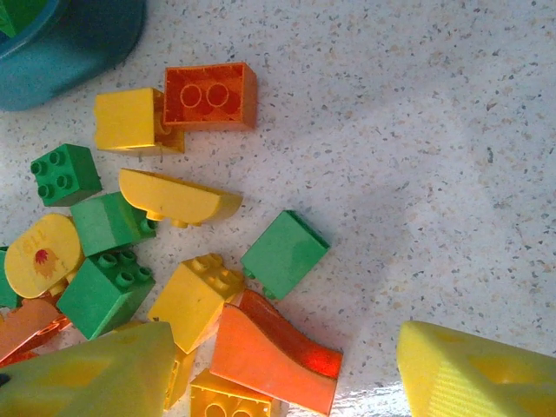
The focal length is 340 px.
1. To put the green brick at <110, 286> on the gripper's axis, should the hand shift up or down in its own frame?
down
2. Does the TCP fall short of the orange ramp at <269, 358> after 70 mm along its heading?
No.
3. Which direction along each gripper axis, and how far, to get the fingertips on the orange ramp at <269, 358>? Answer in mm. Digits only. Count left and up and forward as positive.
[6, -65, 49]
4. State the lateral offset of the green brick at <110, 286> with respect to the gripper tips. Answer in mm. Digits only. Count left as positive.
97
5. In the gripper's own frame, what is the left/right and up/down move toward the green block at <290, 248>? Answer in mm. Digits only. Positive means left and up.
[-4, -24]
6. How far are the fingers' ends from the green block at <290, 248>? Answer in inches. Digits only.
3.4
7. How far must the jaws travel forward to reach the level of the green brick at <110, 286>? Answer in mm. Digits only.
84
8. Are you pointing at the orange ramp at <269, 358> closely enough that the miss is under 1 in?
No.
